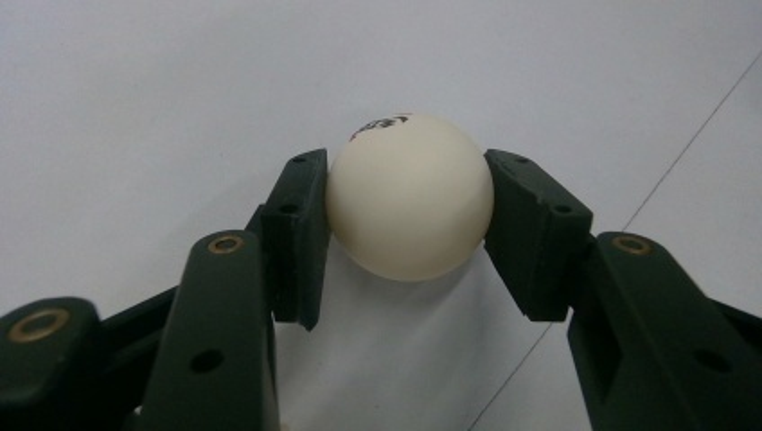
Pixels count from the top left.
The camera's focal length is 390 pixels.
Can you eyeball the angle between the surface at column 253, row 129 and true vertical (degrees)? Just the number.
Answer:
90
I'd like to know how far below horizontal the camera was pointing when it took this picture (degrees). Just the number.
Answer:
73
